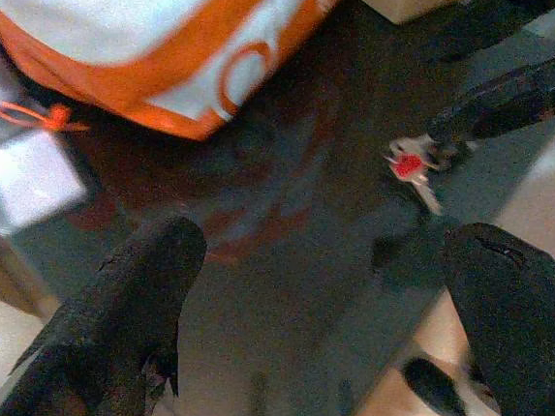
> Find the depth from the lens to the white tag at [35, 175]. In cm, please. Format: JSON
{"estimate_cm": 29.0}
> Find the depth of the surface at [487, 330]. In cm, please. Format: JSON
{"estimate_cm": 7.9}
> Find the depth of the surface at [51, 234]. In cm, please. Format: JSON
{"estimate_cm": 27.4}
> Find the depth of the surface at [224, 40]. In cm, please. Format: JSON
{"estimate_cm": 25.9}
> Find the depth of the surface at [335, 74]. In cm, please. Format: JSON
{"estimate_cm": 34.8}
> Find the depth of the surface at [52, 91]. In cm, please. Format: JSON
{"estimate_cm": 33.0}
